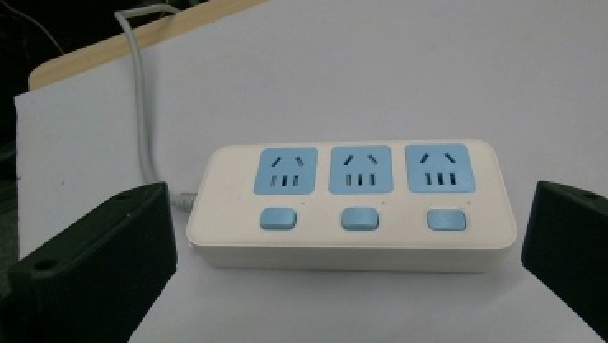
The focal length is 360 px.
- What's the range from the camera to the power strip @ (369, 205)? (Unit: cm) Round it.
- 18 cm.
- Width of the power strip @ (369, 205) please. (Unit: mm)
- 71 mm.
